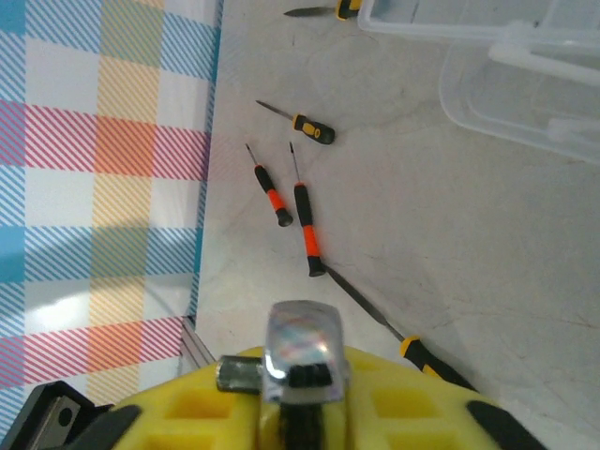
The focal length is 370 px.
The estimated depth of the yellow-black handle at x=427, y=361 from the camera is 240 mm.
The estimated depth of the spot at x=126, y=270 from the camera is 628 mm.
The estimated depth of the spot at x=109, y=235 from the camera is 601 mm.
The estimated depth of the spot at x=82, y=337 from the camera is 615 mm.
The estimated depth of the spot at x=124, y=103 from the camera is 569 mm.
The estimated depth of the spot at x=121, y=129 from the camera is 576 mm.
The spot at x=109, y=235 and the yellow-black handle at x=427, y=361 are 538 mm apart.
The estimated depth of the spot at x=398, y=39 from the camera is 276 mm.
